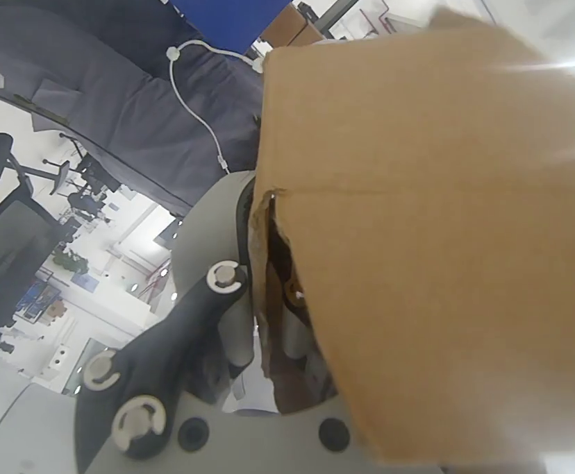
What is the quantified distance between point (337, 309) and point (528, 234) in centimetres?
5.2

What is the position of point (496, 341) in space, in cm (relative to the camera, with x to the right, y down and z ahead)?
(4.4, 2.2, 7.2)

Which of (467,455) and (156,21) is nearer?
(467,455)

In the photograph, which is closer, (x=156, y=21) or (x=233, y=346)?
(x=233, y=346)

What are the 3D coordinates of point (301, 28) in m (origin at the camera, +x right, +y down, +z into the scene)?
(0.030, -0.437, 0.659)

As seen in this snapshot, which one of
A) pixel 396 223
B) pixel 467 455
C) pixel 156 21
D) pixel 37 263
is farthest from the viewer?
pixel 37 263

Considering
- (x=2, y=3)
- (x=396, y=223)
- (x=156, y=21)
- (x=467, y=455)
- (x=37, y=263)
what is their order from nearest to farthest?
(x=467, y=455) → (x=396, y=223) → (x=2, y=3) → (x=156, y=21) → (x=37, y=263)

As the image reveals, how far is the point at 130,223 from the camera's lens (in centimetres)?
547.4

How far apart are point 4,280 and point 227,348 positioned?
1769mm

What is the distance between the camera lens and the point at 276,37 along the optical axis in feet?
2.173

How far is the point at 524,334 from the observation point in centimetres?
7.3

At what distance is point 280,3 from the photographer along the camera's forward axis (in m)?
0.520

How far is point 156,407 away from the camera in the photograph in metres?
0.063

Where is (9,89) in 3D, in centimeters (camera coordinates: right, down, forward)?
(-47.9, -25.0, 50.9)

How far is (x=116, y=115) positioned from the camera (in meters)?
0.610

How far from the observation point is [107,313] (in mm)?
5126

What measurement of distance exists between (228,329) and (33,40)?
67.4cm

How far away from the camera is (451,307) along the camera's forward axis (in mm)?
75

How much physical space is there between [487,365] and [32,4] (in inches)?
30.45

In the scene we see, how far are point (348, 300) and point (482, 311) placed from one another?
0.029 meters

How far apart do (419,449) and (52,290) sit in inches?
237.96

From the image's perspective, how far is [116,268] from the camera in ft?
18.361

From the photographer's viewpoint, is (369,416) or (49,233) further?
(49,233)
